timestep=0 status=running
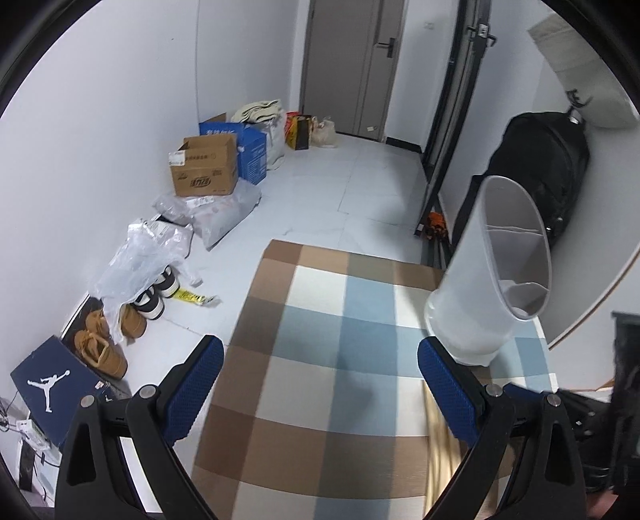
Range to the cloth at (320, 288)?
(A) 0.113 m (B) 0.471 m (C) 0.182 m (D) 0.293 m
(D)
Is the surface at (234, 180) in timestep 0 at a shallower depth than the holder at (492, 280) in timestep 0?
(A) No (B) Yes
(A)
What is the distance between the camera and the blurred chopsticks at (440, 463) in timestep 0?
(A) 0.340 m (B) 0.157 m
(B)
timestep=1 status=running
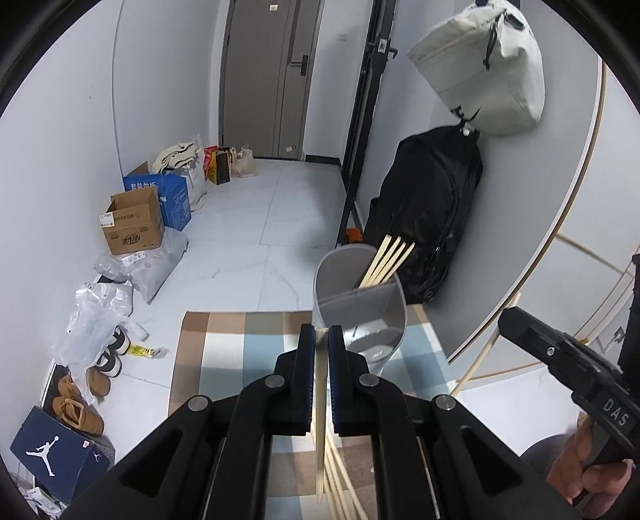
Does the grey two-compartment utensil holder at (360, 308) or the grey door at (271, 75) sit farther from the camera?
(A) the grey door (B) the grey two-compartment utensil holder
(A)
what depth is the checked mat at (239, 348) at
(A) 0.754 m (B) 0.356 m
(B)
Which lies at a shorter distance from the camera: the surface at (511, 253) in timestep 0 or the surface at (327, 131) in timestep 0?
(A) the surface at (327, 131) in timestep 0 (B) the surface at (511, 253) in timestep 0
(B)
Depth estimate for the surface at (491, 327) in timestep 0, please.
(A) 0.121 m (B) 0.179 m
(B)
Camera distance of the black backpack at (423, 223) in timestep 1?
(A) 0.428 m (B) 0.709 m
(A)
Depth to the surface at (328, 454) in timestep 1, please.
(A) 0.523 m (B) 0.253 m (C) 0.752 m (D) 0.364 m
(B)
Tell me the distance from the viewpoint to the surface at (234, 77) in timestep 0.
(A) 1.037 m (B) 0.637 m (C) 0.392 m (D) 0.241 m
(A)
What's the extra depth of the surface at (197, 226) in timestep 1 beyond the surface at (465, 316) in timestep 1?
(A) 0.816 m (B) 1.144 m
(A)
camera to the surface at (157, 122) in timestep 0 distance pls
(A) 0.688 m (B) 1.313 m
(A)
